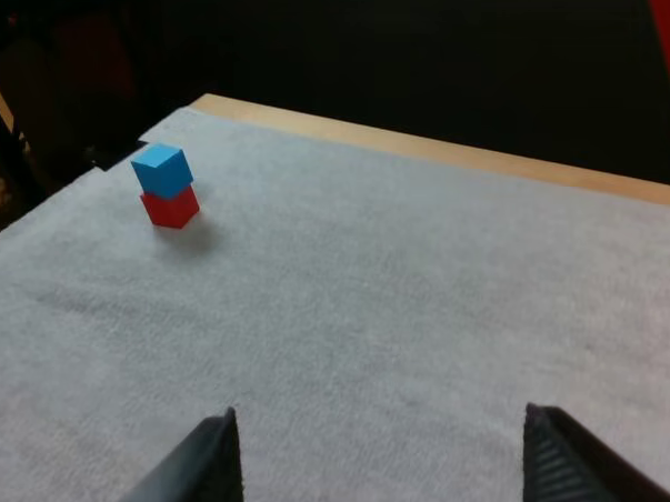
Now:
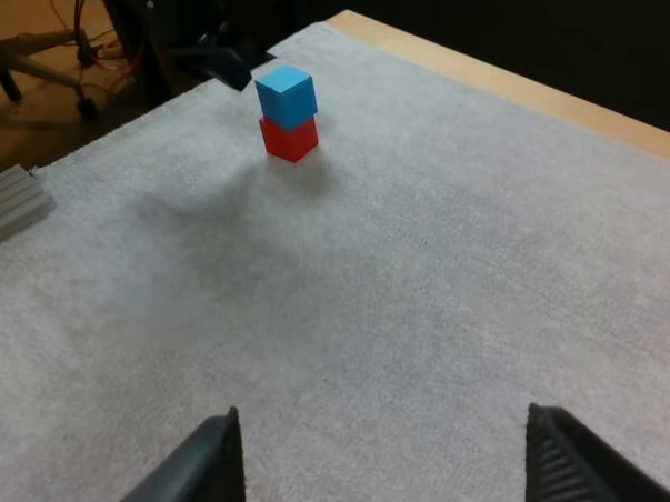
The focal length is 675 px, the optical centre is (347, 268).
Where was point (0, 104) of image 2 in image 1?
out of view
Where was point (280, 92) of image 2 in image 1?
[155, 167]
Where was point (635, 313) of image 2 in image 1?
[487, 296]
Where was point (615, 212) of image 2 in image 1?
[460, 221]
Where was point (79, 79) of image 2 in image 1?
out of view
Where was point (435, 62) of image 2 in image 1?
[292, 126]
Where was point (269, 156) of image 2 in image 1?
[155, 227]
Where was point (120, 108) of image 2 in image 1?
out of view
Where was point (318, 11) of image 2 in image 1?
[180, 99]
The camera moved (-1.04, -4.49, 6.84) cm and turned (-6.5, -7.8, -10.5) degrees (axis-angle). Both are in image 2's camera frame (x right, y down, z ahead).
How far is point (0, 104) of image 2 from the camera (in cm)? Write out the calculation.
Match in image 1: out of view, so can't triangulate
Depth by eye: about 224.9 cm
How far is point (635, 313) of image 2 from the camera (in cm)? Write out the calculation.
Match in image 1: (487, 296)
Lens distortion: small
With the camera's turn undone = (487, 296) rotated by (6.5, 7.8, 10.5) degrees = (585, 254)
Shift in y = 254 - 313 = -59 px
Pixels from centre = 254 - 268 = -14 px
Depth = (focal length * move down - pixels from centre * move ahead) / shift = (675 * (-4.49) - (-14) * 6.84) / (-59) = (-3030.75 - (-95.76)) / (-59) = -2934.99 / (-59) = 49.7 cm
